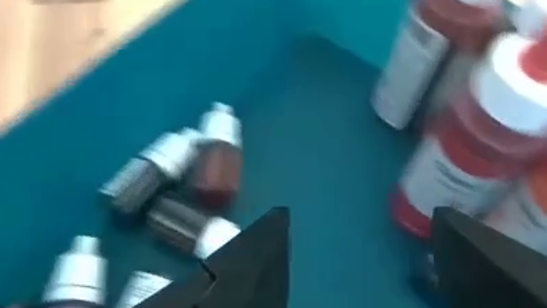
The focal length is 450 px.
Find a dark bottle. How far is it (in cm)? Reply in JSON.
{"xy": [221, 159], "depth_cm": 19.0}
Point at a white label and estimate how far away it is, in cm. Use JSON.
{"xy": [420, 44], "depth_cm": 18.7}
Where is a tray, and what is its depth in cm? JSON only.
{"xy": [272, 44], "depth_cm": 24.1}
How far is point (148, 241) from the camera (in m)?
0.18
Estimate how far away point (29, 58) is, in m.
0.23
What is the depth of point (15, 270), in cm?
15.5
